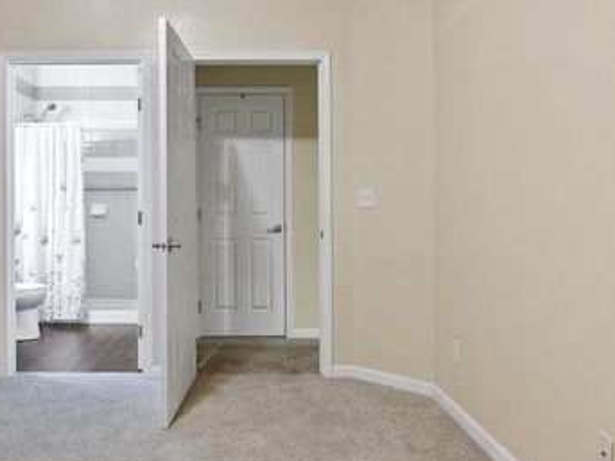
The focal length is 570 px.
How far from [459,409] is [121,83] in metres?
4.20

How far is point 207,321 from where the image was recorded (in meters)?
4.67

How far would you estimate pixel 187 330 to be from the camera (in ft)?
10.7

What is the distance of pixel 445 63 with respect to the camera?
10.2 feet

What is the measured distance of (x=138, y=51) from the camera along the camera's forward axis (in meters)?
3.42

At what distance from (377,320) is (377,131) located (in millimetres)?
1132

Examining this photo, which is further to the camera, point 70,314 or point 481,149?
point 70,314

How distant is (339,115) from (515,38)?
1.37 meters

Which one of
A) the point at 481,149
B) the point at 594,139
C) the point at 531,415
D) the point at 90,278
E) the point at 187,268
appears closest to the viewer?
the point at 594,139

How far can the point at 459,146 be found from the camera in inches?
115

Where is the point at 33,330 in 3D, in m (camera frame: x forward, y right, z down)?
(4.40, -2.22, 0.81)

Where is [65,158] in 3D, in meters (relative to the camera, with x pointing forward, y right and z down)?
(5.11, -2.28, -0.67)

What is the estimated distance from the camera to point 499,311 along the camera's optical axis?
250 cm

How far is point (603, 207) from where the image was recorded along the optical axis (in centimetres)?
180

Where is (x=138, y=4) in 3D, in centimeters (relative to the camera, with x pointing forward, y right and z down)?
(342, -106, -142)

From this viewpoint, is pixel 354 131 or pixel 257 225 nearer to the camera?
pixel 354 131

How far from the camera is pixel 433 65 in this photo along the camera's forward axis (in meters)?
3.29

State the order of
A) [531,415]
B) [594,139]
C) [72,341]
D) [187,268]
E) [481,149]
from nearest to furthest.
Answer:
[594,139] < [531,415] < [481,149] < [187,268] < [72,341]

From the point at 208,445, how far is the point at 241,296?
2256mm

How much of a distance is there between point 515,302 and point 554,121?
0.72m

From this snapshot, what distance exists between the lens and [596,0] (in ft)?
5.95

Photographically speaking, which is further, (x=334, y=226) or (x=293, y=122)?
(x=293, y=122)

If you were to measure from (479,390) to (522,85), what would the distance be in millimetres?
1341
